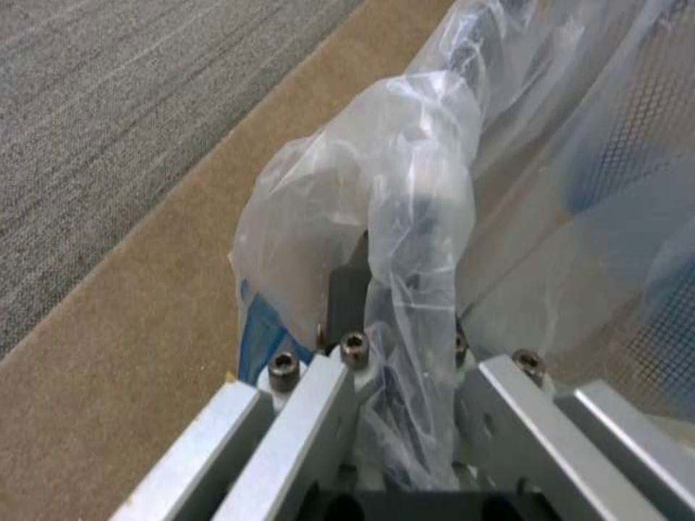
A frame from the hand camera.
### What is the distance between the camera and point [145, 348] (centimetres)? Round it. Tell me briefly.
Maybe 40cm.

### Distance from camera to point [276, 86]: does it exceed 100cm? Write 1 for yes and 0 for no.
0

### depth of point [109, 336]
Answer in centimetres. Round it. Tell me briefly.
Roughly 39cm.

